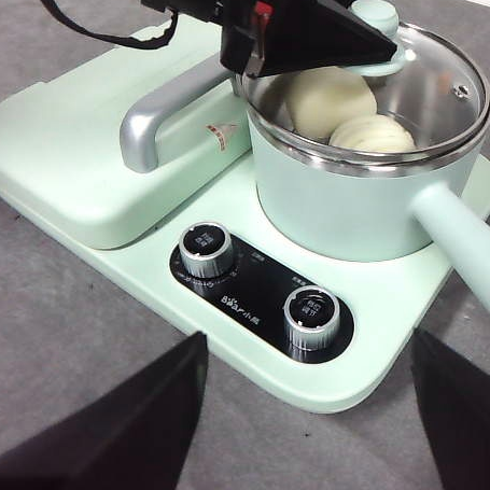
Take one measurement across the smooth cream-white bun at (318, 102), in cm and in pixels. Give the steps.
Real size ≈ 5.8 cm
Edges: (291, 116), (364, 79)
Apparent size = √((364 - 291)² + (116 - 79)²) = 82 px
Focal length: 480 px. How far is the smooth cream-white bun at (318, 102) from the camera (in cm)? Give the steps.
Distance from the camera = focal length × real size / apparent size = 480 × 5.8 / 82 = 34.0 cm
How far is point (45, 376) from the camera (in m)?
0.326
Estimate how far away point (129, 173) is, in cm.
32.8
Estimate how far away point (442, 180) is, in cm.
28.0
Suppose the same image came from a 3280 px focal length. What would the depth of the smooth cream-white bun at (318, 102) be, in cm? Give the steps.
Distance from the camera = focal length × real size / apparent size = 3280 × 5.8 / 82 = 232.0 cm
